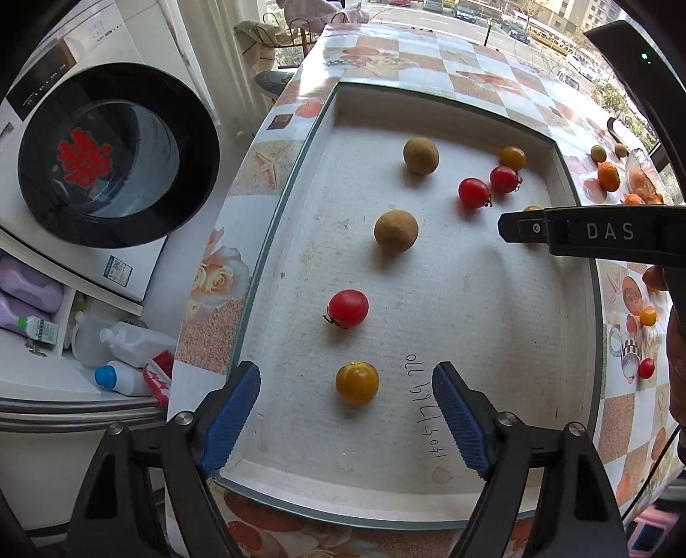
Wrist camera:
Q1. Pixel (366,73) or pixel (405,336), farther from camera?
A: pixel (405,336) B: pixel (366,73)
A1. B

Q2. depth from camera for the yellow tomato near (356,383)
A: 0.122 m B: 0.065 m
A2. A

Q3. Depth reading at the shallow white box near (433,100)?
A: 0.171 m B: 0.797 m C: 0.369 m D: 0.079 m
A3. A

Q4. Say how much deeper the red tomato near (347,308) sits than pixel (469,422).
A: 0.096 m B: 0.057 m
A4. B

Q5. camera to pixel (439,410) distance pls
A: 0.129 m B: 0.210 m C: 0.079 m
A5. A

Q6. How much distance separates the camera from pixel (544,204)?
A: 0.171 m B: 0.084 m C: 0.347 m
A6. A

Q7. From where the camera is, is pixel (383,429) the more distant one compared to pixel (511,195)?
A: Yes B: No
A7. B

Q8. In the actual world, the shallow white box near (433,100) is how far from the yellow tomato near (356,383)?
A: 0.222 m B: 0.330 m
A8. A

